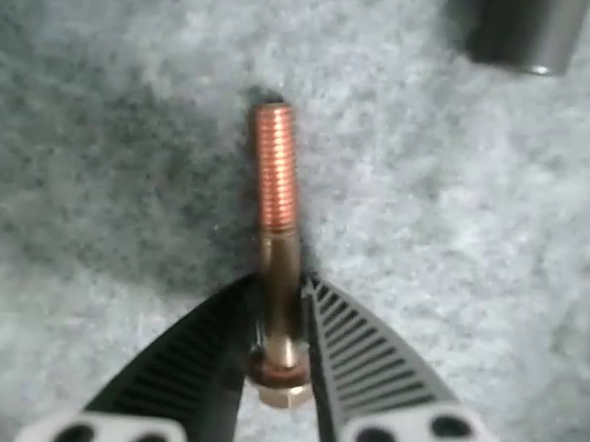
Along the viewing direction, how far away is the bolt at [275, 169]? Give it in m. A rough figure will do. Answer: Around 0.11 meters.
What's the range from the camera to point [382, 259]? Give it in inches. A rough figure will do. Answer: Looks like 5 inches.
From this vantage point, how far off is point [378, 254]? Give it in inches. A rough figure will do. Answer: It's 5 inches away.
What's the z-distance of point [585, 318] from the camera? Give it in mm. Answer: 131 millimeters, roughly.
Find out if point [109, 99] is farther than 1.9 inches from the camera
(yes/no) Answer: yes
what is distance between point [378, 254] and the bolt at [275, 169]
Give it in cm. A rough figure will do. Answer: Roughly 4 centimeters.
